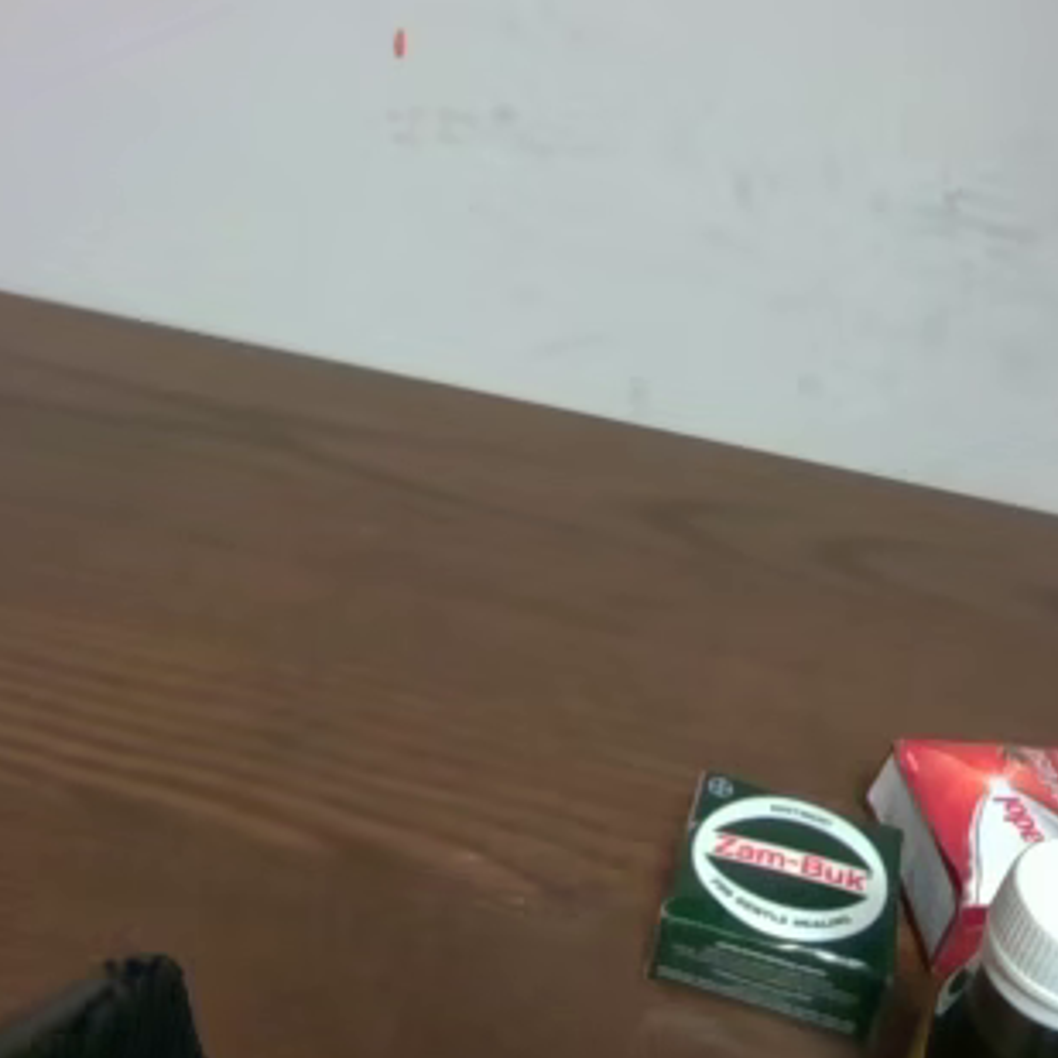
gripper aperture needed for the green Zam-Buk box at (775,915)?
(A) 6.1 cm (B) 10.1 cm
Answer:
(A) 6.1 cm
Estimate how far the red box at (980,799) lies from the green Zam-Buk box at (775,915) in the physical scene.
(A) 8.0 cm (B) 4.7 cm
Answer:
(A) 8.0 cm
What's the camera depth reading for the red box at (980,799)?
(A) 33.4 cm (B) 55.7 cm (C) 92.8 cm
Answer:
(A) 33.4 cm
